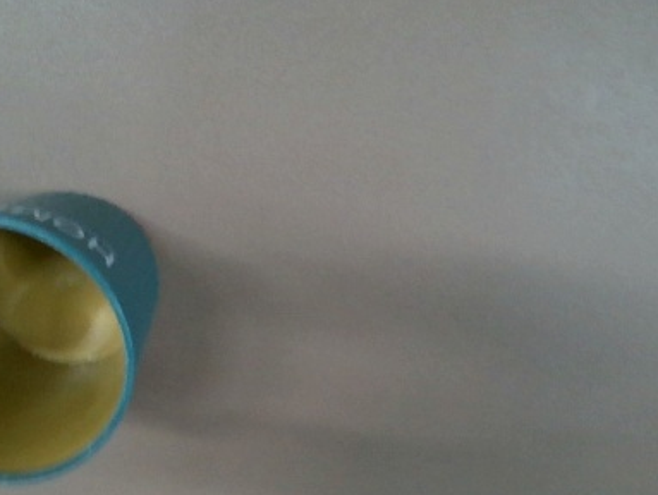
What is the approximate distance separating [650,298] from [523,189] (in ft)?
0.25

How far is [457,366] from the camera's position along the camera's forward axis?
0.30 metres

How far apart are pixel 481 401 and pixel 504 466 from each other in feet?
0.12

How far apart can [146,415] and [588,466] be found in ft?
0.68

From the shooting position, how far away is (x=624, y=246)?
29.9 centimetres

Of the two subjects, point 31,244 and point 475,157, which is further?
point 475,157

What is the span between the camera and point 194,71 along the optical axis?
26.3 centimetres

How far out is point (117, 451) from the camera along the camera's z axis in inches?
11.31

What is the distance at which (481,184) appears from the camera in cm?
28.7

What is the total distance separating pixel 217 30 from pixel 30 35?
73 millimetres

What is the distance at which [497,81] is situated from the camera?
0.28 metres

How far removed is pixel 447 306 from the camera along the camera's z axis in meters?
0.29

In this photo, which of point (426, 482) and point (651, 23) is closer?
point (651, 23)

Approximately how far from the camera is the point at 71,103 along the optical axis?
0.26 m

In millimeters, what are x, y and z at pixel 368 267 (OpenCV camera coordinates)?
(16, 9, 287)

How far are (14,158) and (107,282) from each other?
10.5 centimetres

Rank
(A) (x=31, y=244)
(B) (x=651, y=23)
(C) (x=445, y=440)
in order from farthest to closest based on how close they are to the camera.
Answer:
(C) (x=445, y=440) → (B) (x=651, y=23) → (A) (x=31, y=244)

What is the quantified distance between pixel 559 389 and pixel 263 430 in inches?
5.29

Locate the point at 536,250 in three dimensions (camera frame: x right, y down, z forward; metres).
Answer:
(0.087, 0.002, 0.295)

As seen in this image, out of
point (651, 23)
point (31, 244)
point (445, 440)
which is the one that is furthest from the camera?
point (445, 440)

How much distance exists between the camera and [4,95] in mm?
255

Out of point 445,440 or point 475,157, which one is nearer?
point 475,157

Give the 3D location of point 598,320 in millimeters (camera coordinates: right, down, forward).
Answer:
(117, 33, 304)
